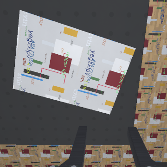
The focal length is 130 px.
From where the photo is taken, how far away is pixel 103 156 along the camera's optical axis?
1.691 m

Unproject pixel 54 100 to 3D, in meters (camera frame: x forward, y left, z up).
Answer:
(0.395, 0.084, -0.052)

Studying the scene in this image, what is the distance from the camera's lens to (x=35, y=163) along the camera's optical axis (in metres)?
1.853

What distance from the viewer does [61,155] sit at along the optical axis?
5.766 ft

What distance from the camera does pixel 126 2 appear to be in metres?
0.285

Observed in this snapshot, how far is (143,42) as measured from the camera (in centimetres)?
30.9

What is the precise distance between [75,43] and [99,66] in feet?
0.285

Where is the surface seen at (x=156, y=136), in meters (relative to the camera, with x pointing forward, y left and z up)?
(1.495, -0.932, -0.669)

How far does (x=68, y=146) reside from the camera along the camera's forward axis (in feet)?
5.548

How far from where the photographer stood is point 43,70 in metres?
0.367

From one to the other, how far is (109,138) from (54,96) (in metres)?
0.231

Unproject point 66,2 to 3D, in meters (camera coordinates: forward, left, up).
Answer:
(0.303, 0.039, 0.189)

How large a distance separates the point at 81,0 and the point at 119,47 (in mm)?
139

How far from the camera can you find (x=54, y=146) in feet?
5.624

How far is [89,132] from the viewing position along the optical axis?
421 mm
